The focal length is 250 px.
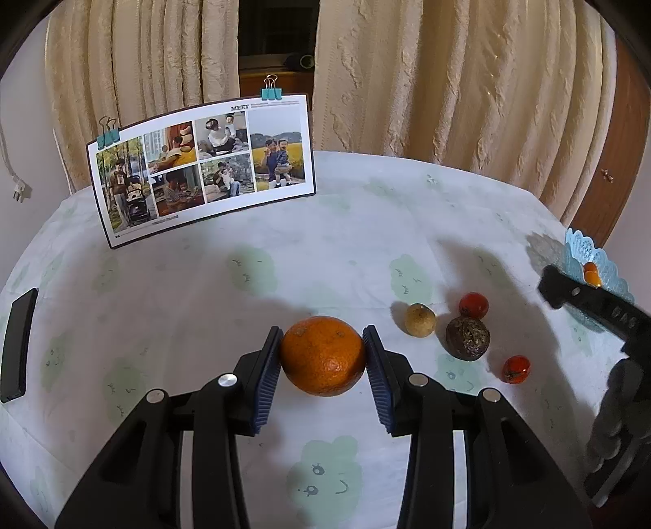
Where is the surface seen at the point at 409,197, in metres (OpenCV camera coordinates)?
(0.132, -0.108, 0.356)

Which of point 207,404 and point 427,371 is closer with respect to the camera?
point 207,404

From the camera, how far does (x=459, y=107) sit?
1.795ft

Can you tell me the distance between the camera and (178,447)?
5.4 cm

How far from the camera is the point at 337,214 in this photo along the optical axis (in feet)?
1.01

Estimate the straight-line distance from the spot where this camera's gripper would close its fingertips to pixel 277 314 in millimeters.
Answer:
81

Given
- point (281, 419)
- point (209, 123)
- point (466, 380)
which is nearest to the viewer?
point (281, 419)

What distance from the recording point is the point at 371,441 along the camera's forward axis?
133mm

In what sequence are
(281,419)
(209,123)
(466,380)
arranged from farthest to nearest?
(209,123) > (466,380) > (281,419)

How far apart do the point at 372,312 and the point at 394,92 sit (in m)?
0.52

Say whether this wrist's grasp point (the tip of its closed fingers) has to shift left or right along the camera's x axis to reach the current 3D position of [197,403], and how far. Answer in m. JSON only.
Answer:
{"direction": "left", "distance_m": 0.037}

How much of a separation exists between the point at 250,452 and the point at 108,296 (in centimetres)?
21.4

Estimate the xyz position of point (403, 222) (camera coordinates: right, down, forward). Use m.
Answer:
(0.104, -0.060, 0.308)

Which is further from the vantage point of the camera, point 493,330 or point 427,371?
point 493,330

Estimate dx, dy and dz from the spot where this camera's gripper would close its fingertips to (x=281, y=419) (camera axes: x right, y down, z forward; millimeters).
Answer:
(-27, 64, 12)

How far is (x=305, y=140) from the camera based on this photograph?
0.988 feet

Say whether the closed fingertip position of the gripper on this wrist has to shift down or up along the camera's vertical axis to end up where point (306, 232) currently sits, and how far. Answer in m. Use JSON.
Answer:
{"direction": "up", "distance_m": 0.076}

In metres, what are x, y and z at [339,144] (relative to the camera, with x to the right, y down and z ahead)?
(0.045, -0.339, 0.621)

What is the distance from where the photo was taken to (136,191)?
231mm

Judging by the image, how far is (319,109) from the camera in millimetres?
517

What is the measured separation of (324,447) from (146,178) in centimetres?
32.5

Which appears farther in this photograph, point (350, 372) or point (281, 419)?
point (281, 419)

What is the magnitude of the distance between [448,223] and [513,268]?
0.11m

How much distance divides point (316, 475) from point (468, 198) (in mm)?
454

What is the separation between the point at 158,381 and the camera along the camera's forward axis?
0.15 m

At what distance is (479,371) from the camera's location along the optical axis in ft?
0.55

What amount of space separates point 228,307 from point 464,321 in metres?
0.20
